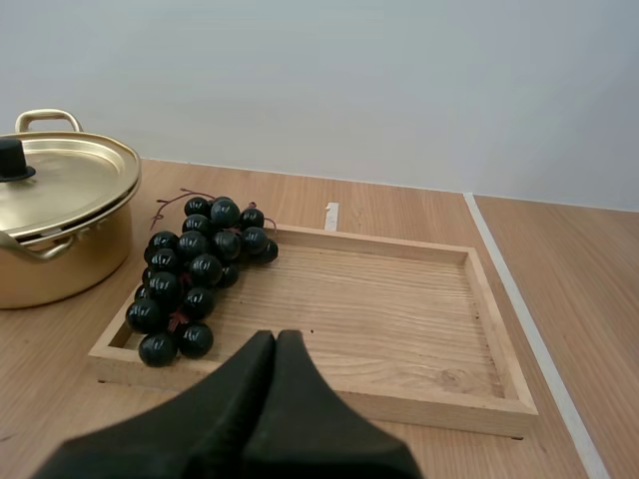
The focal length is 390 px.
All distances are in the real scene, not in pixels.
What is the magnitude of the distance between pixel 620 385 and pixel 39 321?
15.98 inches

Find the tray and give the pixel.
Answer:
[419,319]

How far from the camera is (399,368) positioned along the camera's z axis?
0.251 m

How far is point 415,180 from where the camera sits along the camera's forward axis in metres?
0.474

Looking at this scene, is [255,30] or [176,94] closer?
[255,30]

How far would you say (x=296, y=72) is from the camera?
412 mm

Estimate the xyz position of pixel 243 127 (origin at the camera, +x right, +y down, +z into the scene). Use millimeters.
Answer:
(-92, -136, 453)

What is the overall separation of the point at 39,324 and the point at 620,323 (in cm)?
44.2

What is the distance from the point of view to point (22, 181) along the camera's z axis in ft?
0.892

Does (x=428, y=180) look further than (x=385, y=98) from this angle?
Yes

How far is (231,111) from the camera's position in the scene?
0.443m

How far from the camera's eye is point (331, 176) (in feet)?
1.576

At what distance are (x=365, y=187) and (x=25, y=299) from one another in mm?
348

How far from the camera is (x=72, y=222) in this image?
24.4cm

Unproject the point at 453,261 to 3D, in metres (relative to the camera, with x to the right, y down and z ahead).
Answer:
(0.117, 0.016, 0.342)

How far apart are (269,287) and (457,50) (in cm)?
30.2

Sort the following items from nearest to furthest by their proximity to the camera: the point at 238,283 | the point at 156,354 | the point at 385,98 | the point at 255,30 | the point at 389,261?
the point at 156,354 → the point at 238,283 → the point at 389,261 → the point at 255,30 → the point at 385,98

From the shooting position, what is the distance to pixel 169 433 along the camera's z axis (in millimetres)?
56
